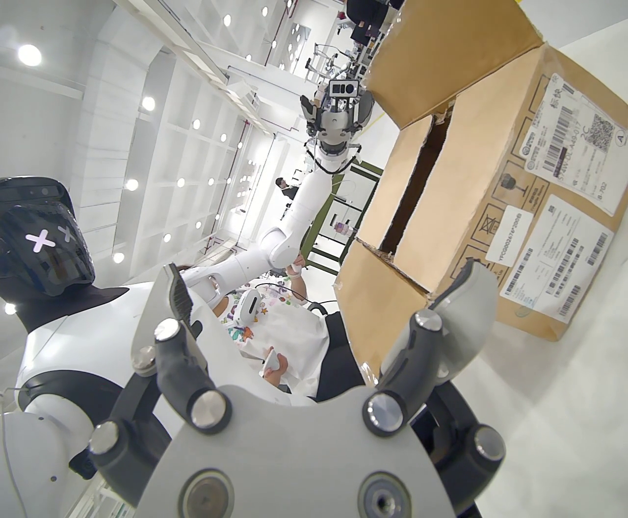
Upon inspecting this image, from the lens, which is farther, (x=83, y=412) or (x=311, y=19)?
(x=311, y=19)

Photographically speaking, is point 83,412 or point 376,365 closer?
point 376,365

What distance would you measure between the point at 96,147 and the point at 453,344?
5455 millimetres

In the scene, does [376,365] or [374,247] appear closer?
[376,365]

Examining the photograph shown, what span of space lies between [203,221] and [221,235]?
2.259ft

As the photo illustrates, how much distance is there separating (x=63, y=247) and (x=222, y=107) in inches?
285.82

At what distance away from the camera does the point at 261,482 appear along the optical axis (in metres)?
0.04

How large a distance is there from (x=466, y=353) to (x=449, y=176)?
230 millimetres

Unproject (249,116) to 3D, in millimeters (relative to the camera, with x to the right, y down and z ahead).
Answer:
(-1592, -4009, 6812)

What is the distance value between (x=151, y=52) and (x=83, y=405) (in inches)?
227.95

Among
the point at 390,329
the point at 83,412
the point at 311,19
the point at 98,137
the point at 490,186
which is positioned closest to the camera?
the point at 490,186

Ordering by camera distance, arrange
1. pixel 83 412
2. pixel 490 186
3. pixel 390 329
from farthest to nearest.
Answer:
pixel 83 412 → pixel 390 329 → pixel 490 186

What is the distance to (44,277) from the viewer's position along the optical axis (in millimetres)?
362

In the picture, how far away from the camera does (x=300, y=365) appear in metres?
0.94

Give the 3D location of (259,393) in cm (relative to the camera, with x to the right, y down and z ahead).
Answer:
(-8.8, 28.3, 46.6)

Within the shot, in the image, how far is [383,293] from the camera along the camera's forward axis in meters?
0.29

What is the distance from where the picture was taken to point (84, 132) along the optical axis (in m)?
3.52

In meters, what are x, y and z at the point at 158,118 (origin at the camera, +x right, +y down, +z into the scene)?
(-2.923, -2.707, 4.593)

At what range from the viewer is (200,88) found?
5293mm

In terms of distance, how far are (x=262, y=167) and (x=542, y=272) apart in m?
7.77

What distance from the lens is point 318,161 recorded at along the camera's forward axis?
1.926ft

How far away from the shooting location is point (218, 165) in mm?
6942

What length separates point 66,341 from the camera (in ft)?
1.05
